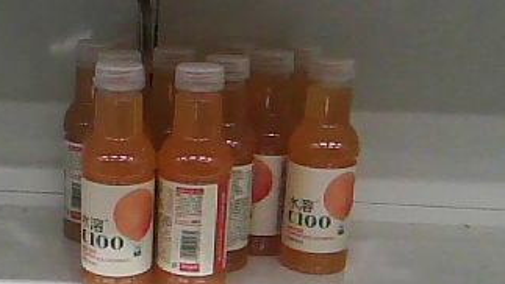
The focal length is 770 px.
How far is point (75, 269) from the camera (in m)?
0.720
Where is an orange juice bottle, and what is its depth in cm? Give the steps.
Pixel: (322, 141)
Edges: (312, 272), (332, 60)
Apparent size = sqrt((332 - 312)^2 + (272 - 60)^2) = 213 px
Physical size ≈ 19.2 cm
Depth = focal length * physical size / apparent size = 770 * 19.2 / 213 = 69.4 cm
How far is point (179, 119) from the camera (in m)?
0.628
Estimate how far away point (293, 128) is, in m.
0.726
